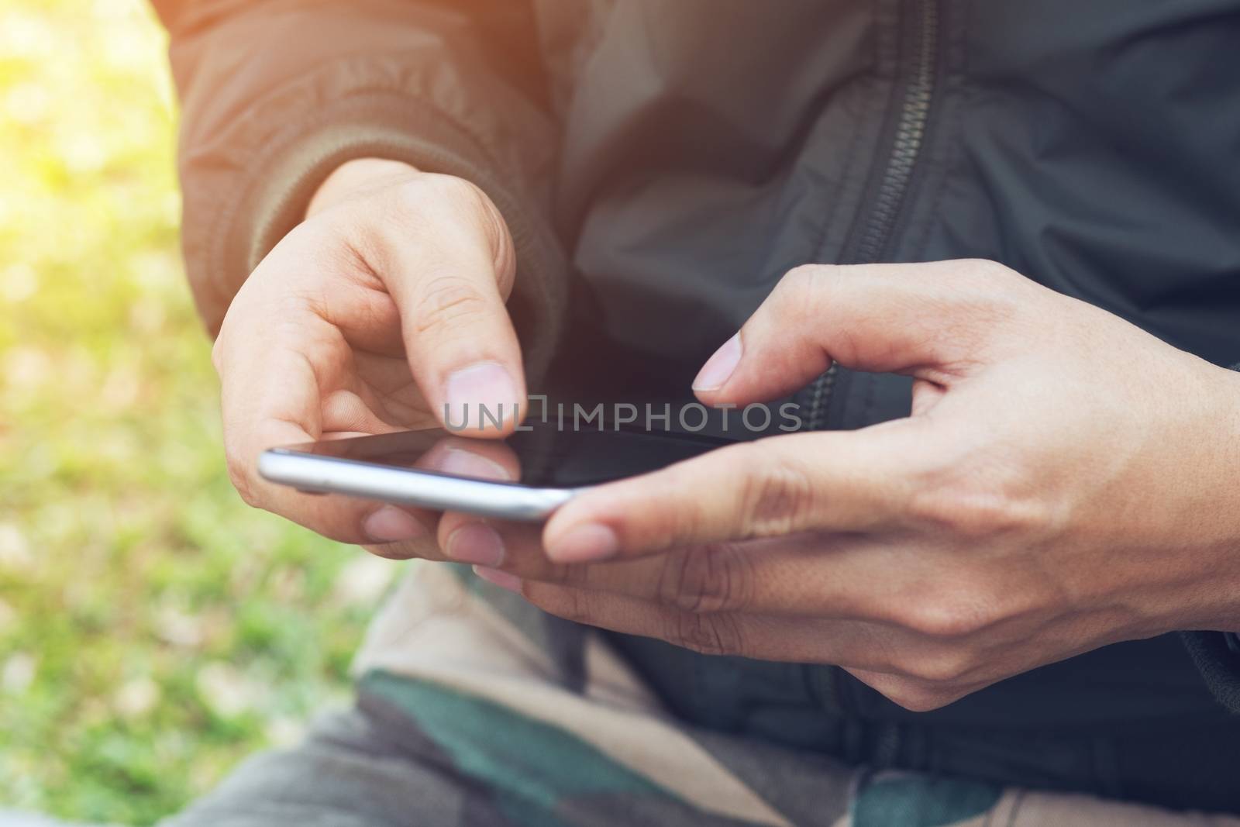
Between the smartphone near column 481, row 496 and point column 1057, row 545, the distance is 14.5 cm.
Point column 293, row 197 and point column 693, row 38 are 13.9 cm apart.
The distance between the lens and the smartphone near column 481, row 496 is 30.6 cm.
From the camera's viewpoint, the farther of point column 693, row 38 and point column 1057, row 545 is point column 693, row 38.
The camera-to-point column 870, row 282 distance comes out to 35.8 cm.
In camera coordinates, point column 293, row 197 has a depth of 46.0 cm.
